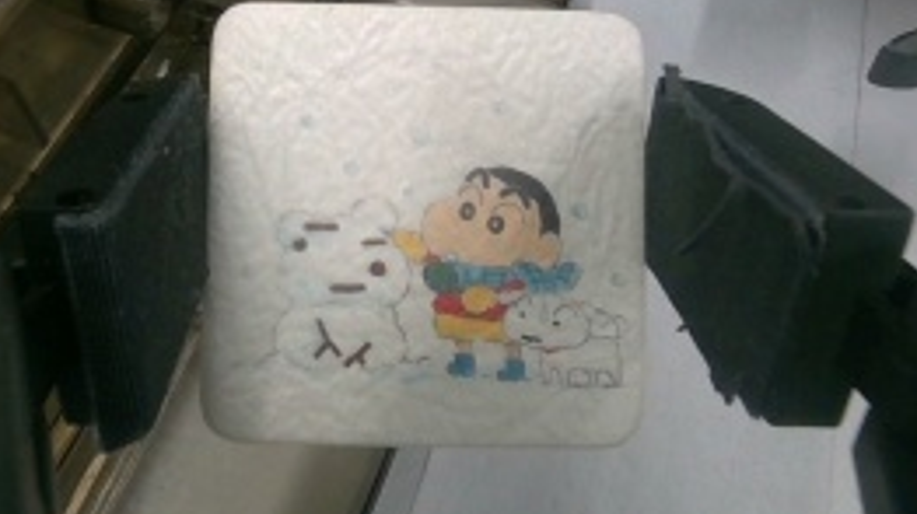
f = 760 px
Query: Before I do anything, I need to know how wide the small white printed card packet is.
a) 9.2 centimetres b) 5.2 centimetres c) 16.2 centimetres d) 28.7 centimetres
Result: b
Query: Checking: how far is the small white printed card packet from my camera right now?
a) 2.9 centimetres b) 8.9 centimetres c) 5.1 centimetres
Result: b
